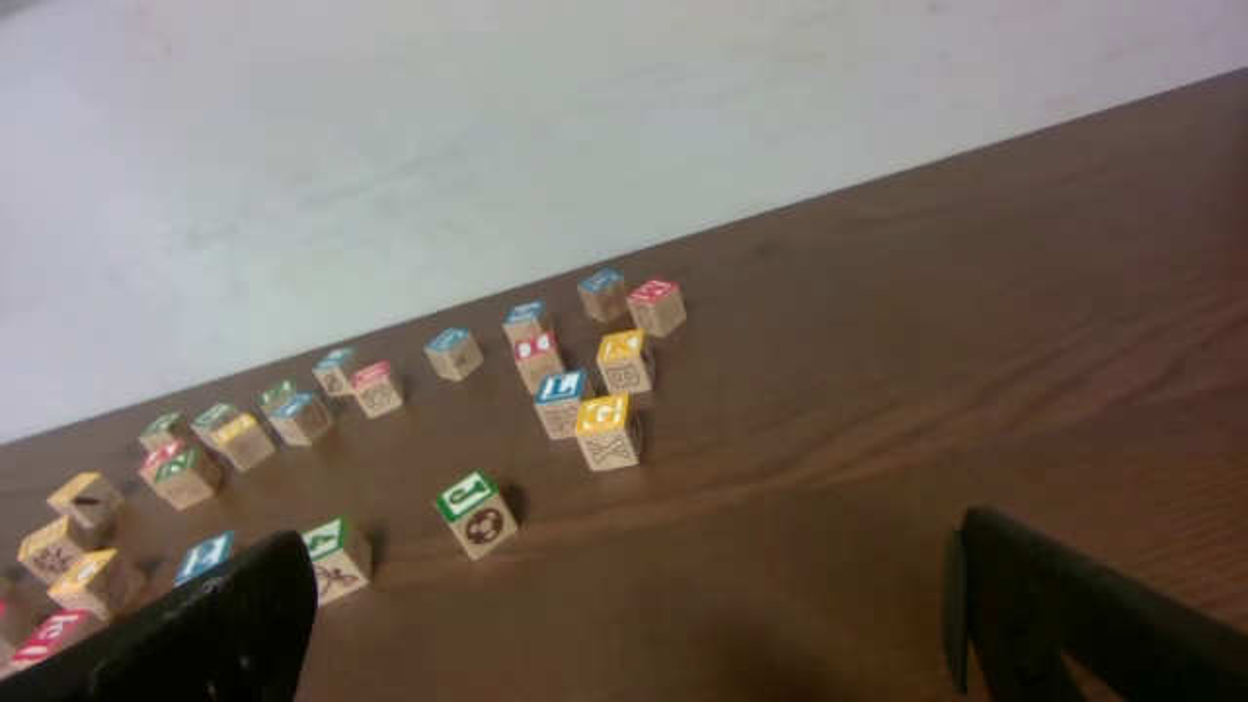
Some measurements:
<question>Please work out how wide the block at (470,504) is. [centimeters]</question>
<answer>2.9 centimeters</answer>
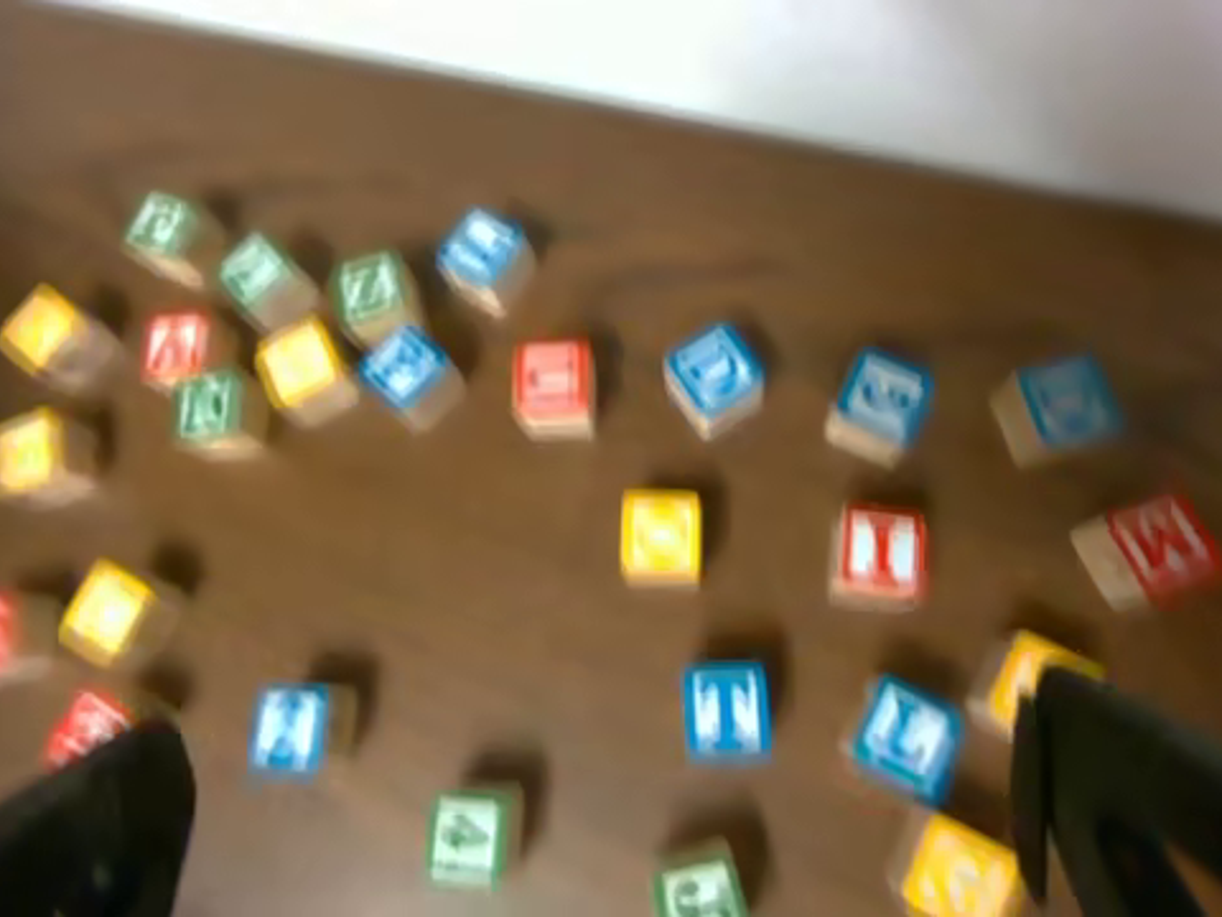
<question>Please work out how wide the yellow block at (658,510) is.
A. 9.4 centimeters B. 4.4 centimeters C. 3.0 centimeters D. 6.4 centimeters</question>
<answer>C.</answer>
